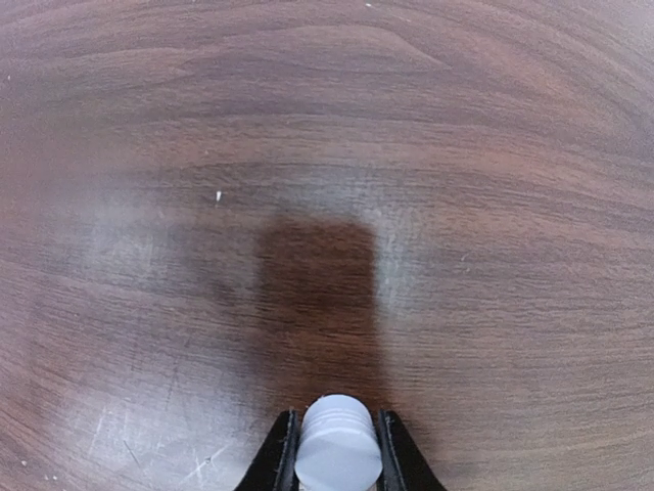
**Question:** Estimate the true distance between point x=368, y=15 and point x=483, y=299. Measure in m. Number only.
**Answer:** 0.110

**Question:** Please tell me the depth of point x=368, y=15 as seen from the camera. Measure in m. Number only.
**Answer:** 0.111

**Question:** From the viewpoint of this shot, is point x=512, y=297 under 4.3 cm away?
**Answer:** No

